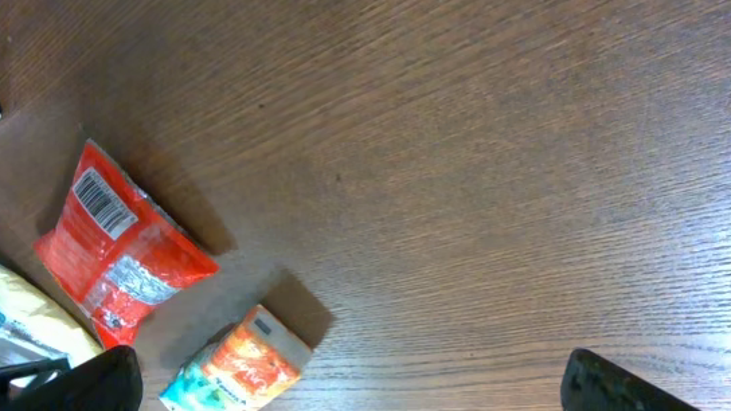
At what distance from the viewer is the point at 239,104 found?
24.3cm

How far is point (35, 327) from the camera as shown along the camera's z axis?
0.376 meters

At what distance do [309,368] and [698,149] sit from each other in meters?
0.258

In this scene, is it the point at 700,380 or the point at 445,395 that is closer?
the point at 700,380

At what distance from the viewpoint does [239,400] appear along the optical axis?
30.3 cm

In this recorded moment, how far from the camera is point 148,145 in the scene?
27.9 centimetres

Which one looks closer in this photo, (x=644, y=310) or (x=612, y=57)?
(x=612, y=57)

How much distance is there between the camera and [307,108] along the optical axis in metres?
0.229

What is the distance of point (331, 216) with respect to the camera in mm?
251

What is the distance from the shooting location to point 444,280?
0.242 meters

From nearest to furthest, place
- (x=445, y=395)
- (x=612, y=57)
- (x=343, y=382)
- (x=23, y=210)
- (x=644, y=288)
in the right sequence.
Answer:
(x=612, y=57) → (x=644, y=288) → (x=445, y=395) → (x=343, y=382) → (x=23, y=210)

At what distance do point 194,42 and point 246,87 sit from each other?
0.039 m

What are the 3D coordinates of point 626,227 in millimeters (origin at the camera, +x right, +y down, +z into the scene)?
(117, 10, 198)

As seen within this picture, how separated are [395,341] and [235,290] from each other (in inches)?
4.64

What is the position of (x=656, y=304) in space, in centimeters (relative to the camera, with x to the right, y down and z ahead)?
(13.6, 4.6, 20.7)

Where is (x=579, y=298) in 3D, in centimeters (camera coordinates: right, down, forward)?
(10.6, 4.6, 21.9)

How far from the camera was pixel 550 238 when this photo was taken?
0.695 ft

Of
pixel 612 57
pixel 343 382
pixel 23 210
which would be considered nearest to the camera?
pixel 612 57

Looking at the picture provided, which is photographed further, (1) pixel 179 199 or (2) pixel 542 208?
(1) pixel 179 199

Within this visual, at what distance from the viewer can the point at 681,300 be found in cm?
20.2

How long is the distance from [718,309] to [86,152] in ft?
1.185

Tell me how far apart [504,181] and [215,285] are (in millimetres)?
213

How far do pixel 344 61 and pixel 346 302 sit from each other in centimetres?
14.5
